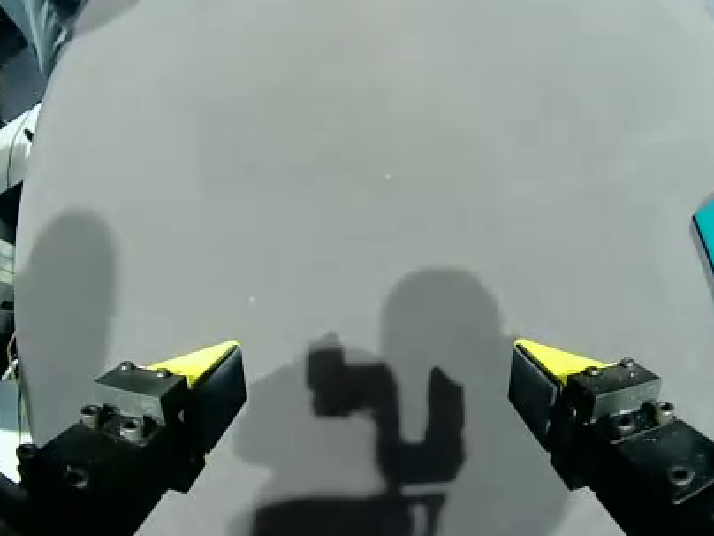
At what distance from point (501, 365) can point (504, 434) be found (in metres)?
0.05

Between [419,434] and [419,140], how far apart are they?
198 mm

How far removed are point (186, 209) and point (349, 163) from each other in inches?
4.89

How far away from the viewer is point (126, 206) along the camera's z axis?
0.26 m

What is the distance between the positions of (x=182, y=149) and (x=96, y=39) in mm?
265

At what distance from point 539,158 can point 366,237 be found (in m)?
0.14

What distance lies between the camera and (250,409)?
0.22 m

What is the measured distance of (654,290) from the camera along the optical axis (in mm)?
216

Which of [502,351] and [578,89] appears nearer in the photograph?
[502,351]

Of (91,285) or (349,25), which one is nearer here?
(91,285)

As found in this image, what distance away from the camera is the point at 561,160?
0.803 feet

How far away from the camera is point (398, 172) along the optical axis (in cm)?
25.0

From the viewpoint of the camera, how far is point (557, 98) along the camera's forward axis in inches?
10.15

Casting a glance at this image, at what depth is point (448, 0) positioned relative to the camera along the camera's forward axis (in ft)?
0.95

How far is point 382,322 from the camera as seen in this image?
228 mm

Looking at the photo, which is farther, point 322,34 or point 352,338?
point 322,34

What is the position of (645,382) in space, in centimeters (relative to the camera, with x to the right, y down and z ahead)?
(6.7, 3.1, 6.7)

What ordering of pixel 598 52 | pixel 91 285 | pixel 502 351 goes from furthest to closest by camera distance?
1. pixel 598 52
2. pixel 91 285
3. pixel 502 351

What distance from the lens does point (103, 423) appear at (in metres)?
0.06

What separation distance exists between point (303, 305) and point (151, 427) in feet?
0.56

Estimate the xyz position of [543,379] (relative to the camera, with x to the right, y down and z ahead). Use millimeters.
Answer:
(50, 32, 91)

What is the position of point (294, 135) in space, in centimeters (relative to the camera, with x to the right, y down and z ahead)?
(-4.7, -9.7, 26.2)

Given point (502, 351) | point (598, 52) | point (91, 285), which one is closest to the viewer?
point (502, 351)
